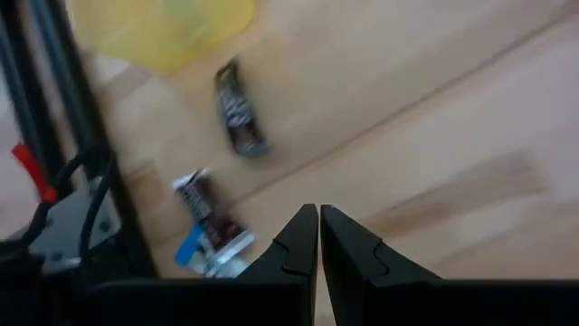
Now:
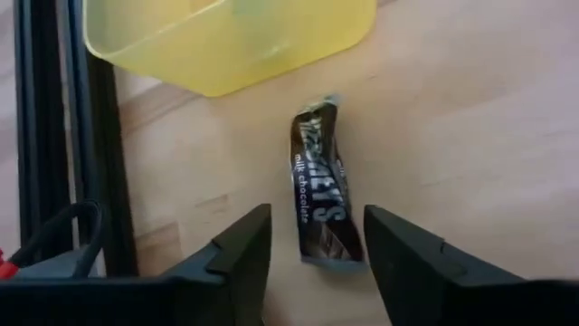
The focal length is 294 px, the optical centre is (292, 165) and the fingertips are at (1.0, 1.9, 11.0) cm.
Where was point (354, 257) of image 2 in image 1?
[259, 141]
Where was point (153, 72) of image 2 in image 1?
[124, 56]
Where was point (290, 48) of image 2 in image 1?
[207, 30]
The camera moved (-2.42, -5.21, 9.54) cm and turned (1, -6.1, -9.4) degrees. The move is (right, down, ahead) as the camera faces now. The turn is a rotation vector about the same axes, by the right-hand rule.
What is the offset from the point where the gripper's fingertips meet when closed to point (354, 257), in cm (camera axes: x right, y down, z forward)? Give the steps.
Same point in image 1: (259, 141)
Lens distortion: small
With the camera's turn undone = (259, 141) rotated by (-1, 6.1, 9.4) degrees = (294, 144)
Parallax in y = 144 - 257 = -113 px
Pixels from centre = 144 - 165 = -21 px
Depth = (focal length * move down - pixels from centre * move ahead) / parallax = (294 * (-5.21) - (-21) * 9.54) / (-113) = (-1531.74 - (-200.34)) / (-113) = -1331.4 / (-113) = 11.8 cm
Right of the camera = (x - centre x) * depth / focal length = (354 - 292) * 11.8 / 294 = 2.5 cm
Down from the camera = (y - centre y) * depth / focal length = (257 - 165) * 11.8 / 294 = 3.7 cm
From the fingertips = (right, down, depth) - fingertips = (2.5, 3.7, 11.8) - (1.0, 1.9, 11.0) = (1.5, 1.8, 0.8) cm
Would the fingertips close on that exact spot? no
